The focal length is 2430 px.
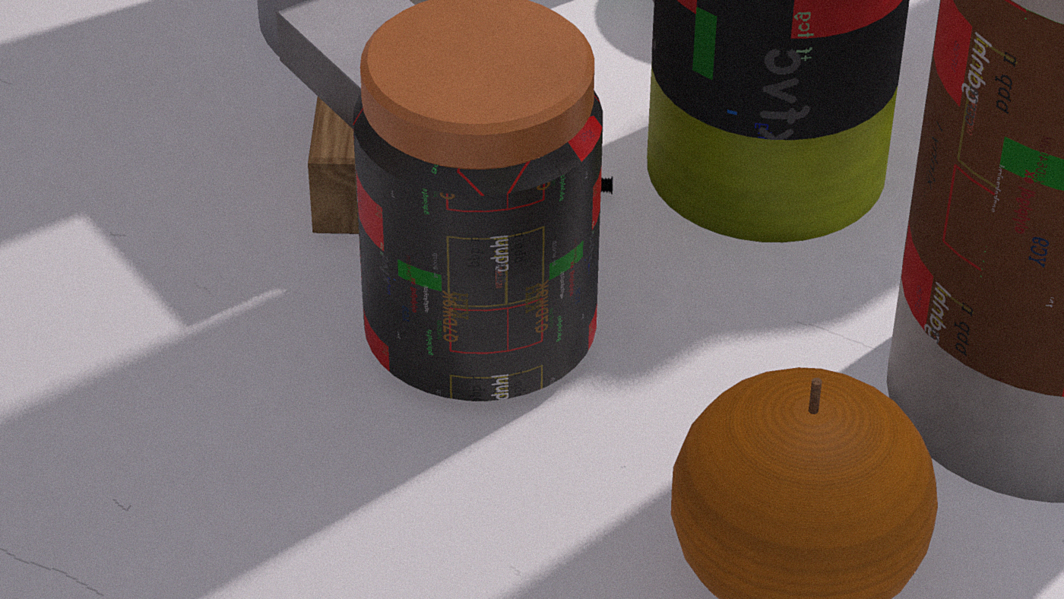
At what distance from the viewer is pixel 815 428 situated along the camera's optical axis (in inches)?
23.50

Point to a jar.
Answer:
[479, 197]

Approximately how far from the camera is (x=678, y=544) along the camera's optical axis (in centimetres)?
65.2

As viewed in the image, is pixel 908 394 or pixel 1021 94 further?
pixel 908 394

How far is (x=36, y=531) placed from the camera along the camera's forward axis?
2.145 ft

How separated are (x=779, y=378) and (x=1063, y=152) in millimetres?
90

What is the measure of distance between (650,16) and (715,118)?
122 millimetres

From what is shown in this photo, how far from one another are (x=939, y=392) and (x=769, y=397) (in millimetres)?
75

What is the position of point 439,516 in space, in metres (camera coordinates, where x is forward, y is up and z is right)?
(0.659, -0.059, -0.025)

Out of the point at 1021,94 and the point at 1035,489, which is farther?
the point at 1035,489

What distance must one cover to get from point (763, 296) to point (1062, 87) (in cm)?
16.8

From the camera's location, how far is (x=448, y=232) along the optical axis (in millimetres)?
643

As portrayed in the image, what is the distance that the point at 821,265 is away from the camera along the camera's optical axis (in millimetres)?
737

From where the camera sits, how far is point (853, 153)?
73.0 centimetres

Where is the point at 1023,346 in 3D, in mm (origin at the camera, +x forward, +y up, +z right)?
(630, -12, 128)

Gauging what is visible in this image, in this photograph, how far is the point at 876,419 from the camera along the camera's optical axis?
23.74 inches

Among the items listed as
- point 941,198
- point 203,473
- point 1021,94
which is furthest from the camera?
point 203,473

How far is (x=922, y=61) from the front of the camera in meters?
0.81
